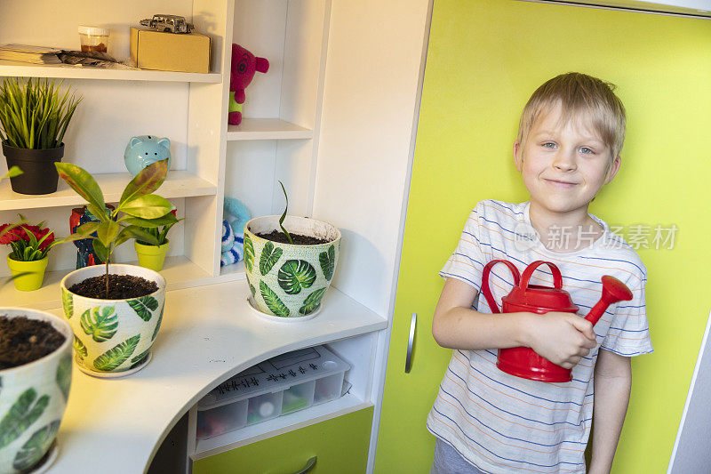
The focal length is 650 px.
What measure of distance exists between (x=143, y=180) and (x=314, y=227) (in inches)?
22.7

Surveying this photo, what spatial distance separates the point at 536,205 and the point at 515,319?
0.80 feet

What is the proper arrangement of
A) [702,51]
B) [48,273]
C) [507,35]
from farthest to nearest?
[48,273]
[507,35]
[702,51]

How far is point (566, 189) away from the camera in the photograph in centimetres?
108

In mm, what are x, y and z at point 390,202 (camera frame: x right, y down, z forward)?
(82, -81, 1521)

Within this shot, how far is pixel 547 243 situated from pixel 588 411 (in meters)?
0.31

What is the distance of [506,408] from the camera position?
1152 mm

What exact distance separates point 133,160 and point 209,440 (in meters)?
0.65

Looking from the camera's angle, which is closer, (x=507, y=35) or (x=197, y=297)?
(x=507, y=35)

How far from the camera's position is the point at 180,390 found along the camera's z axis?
1.16 m

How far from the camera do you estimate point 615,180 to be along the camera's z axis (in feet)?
3.83

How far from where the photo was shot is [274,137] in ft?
5.37

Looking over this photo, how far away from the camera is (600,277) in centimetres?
109

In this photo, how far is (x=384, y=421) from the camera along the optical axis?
165 centimetres

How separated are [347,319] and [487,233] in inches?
19.4

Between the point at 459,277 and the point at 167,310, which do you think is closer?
the point at 459,277

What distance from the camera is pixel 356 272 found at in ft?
5.43

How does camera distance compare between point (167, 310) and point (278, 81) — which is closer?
point (167, 310)

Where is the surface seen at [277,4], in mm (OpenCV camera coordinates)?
(-205, -613, 1729)

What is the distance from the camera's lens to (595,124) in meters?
1.06

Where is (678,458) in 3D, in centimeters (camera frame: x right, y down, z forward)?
(58, 40, 118)

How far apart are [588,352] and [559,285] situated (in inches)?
4.5

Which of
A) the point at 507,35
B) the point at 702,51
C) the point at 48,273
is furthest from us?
the point at 48,273
